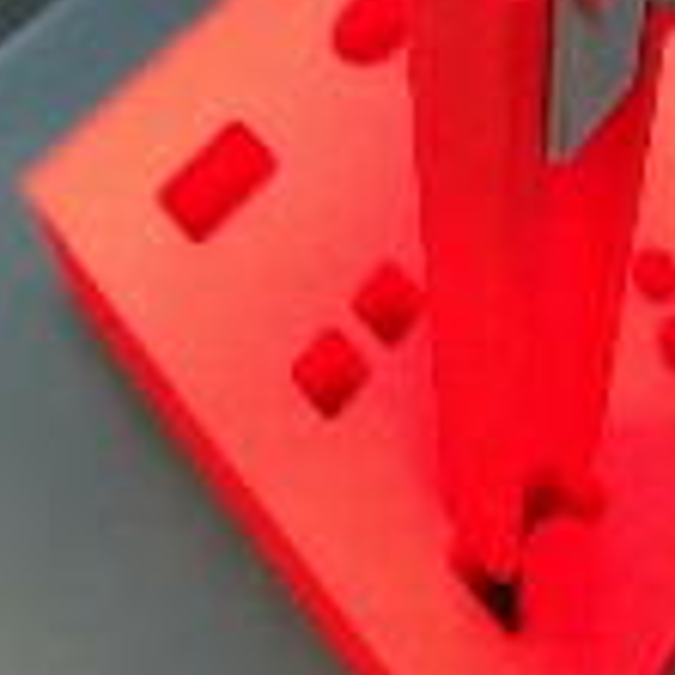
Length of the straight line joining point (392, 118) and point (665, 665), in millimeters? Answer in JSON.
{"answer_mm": 157}

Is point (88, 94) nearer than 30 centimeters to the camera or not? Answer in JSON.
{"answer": false}

